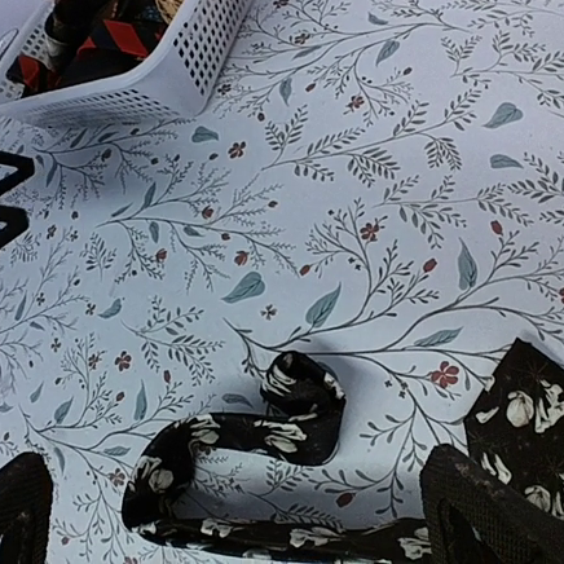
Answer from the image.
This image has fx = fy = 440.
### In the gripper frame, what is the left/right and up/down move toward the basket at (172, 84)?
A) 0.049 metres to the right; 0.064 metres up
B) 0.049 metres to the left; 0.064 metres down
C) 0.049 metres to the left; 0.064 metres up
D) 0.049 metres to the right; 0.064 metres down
C

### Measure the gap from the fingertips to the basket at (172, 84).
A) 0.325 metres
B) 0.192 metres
A

